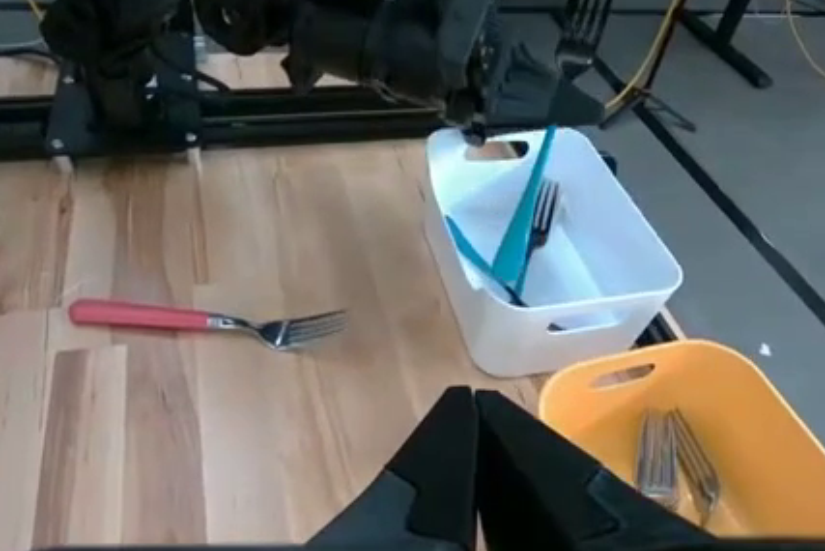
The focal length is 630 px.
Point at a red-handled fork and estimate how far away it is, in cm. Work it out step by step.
Position in the image: (286, 333)
Edge pixels: (71, 319), (338, 330)
Apparent size = sqrt((338 - 71)^2 + (330 - 319)^2) = 267 px
True size ≈ 18.0 cm
Depth = focal length * true size / apparent size = 630 * 18.0 / 267 = 42.5 cm
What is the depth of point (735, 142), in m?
2.443
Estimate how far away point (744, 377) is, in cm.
37.1
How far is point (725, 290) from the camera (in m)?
1.850
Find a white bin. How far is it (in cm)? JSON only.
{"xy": [605, 275], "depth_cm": 48.7}
